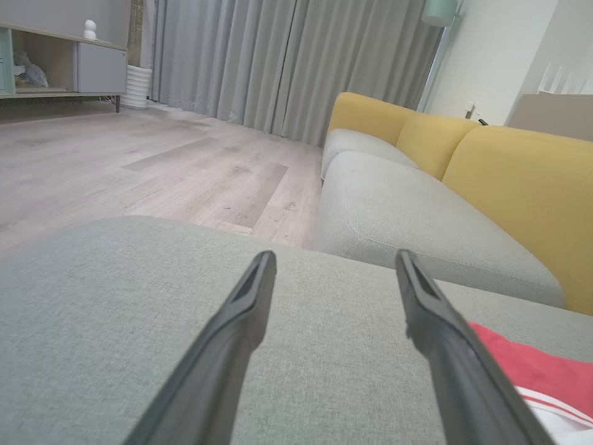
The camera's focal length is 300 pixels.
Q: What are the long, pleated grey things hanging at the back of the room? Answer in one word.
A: Curtains
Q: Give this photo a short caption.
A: Gripper over a living room sofa
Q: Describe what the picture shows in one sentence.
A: Two dark gripper fingers reach over a grey seat with red and white fabric on its right side, in a room with a yellow and grey sofa, a pale wood floor, grey curtains and a low cabinet.
Q: Find the depth of the low cabinet at 31,62. [centimeters] Number only.
A: 209.2
